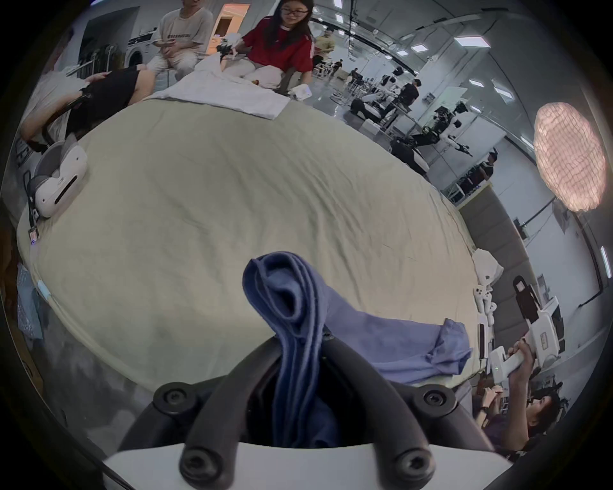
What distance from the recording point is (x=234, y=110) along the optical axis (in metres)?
0.488

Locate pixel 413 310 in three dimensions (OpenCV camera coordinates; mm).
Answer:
(256, 156, 368)

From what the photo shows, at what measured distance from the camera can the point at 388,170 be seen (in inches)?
28.72

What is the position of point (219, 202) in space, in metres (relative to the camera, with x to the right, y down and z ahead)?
(-0.158, -0.078, 0.296)

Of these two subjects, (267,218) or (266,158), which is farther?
(266,158)

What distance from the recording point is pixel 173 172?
11.10 inches

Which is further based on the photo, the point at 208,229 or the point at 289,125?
the point at 289,125

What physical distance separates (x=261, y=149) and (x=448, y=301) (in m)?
0.734

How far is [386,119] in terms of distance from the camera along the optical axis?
3317 mm

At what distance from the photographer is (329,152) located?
1.831 ft

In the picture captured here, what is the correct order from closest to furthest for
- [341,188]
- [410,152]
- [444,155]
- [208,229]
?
[208,229], [341,188], [410,152], [444,155]

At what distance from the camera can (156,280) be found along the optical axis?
0.635 feet

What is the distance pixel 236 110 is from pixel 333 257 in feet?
1.967

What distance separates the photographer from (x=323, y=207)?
0.399 metres

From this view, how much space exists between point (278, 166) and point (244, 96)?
1.741 ft

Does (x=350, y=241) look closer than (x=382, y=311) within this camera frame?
No

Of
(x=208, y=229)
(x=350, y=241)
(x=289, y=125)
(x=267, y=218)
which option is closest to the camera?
(x=208, y=229)

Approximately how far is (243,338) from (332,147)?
63.8 centimetres

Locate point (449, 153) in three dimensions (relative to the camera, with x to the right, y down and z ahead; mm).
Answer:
(2653, -1722, 2392)

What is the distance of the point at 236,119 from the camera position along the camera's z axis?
1.497ft

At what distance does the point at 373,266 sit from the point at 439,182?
10.707 feet

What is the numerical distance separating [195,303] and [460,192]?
4137 mm

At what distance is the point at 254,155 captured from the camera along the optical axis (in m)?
0.397
